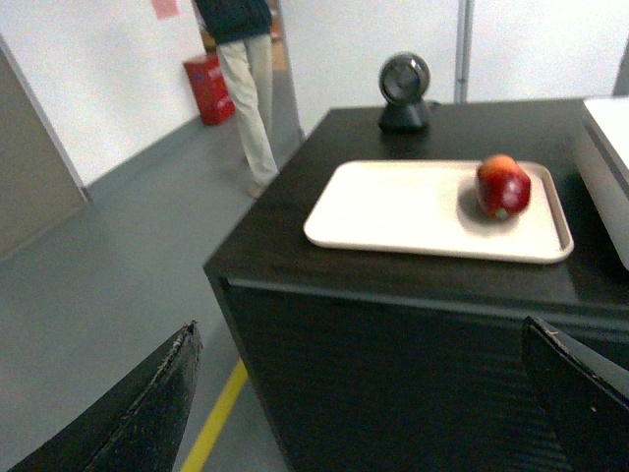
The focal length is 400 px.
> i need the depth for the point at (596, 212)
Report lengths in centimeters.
46.3 centimeters
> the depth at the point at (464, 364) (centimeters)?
44.2 centimeters
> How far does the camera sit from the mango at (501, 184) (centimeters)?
44.8 centimeters
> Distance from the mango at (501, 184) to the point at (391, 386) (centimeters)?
28.0 centimeters
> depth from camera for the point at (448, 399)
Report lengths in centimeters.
48.0 centimeters
